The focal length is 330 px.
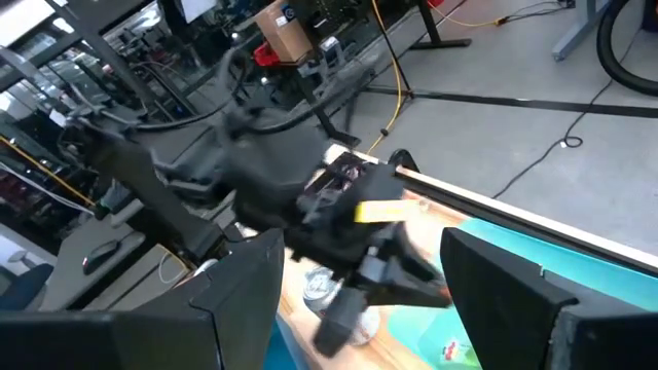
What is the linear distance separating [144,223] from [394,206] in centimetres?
98.5

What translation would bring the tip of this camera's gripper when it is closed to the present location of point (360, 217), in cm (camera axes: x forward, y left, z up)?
(15.6, -0.9, -0.7)

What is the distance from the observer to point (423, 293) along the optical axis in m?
0.29

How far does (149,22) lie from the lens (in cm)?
301.2

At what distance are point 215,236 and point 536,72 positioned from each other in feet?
7.82

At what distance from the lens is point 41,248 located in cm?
301.0

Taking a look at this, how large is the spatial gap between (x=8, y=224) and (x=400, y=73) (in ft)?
12.27

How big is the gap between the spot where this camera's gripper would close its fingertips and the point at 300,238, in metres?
0.18

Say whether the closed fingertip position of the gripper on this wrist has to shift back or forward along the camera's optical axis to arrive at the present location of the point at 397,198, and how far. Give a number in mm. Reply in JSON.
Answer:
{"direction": "forward", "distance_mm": 166}

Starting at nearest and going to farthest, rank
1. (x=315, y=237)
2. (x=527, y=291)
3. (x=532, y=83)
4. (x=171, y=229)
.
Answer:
(x=527, y=291) → (x=315, y=237) → (x=171, y=229) → (x=532, y=83)

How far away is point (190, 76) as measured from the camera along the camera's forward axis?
11.035ft

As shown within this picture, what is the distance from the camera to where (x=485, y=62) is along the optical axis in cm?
263.0

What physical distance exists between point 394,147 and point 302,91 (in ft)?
3.19

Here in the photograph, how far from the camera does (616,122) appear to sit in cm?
159.6

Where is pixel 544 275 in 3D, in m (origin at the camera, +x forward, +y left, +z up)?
(0.071, -0.045, -0.019)

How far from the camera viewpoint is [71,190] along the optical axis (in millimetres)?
2530

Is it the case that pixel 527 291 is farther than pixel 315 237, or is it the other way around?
pixel 315 237

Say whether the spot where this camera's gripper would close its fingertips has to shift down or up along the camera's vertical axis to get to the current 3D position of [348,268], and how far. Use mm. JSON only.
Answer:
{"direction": "down", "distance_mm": 53}

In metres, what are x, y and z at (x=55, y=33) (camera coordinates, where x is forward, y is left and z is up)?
(2.844, 2.422, 1.313)

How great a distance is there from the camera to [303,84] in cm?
283.7

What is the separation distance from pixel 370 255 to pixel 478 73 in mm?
2703

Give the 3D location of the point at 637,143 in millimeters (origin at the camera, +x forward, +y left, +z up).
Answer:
(1459, -1339, 186)

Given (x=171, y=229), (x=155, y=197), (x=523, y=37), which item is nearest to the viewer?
(x=155, y=197)

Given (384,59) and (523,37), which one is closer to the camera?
(523,37)

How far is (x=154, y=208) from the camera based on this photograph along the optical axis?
0.54m

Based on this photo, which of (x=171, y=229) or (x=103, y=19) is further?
(x=103, y=19)

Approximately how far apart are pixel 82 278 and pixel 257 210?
3.463ft
